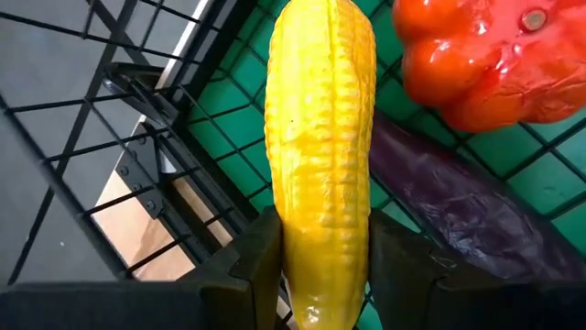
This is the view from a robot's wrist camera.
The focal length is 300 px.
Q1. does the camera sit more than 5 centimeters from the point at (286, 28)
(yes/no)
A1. Yes

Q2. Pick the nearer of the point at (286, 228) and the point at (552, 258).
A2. The point at (286, 228)

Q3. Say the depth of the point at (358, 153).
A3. Approximately 9.1 centimeters

